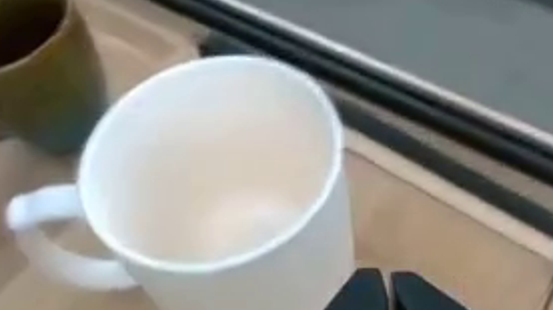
Prompt: Estimate how far from the lens the spot at pixel (337, 23) is.
Response: Approximately 188.5 centimetres.

Prompt: Out of the spot at pixel (523, 61) and the spot at pixel (207, 31), which one is the farther away?
Response: The spot at pixel (523, 61).

Prompt: Please report the distance between the lens and the spot at pixel (435, 305).
Response: Approximately 8.8 centimetres.

Prompt: Depth to the spot at pixel (517, 69), please.
Response: Approximately 167.2 centimetres.

Prompt: Tell me the distance from the viewpoint to the spot at pixel (407, 263).
Response: Approximately 26.8 centimetres.

